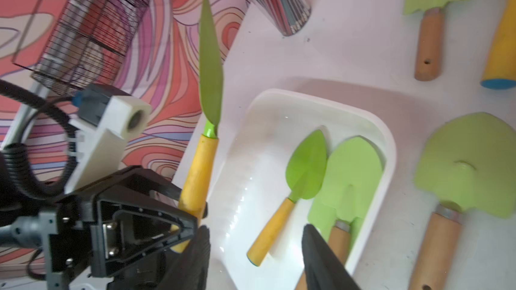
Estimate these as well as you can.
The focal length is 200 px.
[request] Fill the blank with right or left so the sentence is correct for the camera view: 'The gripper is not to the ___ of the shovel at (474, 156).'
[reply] right
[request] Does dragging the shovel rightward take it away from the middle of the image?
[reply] yes
